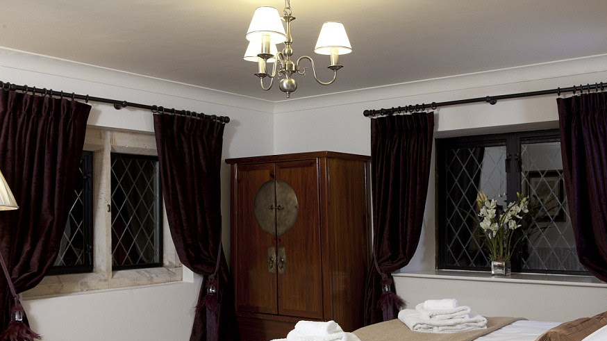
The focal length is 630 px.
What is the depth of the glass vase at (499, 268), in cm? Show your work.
Opposite edges: (490, 268), (510, 268)
Actual size ≈ 14.8 cm
Size in pixels = 510 - 490 = 20 px
Distance = focal length × actual size / size in pixels = 630 × 14.8 / 20 = 466.2 cm
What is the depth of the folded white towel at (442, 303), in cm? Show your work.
Opposite edges: (422, 305), (458, 303)
Actual size ≈ 18.4 cm
Size in pixels = √((458 - 422)² + (305 - 303)²) = 36 px
Distance = focal length × actual size / size in pixels = 630 × 18.4 / 36 = 322.0 cm
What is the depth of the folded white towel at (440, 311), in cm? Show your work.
Opposite edges: (415, 309), (471, 311)
Actual size ≈ 28.4 cm
Size in pixels = √((471 - 415)² + (311 - 309)²) = 56 px
Distance = focal length × actual size / size in pixels = 630 × 28.4 / 56 = 319.5 cm
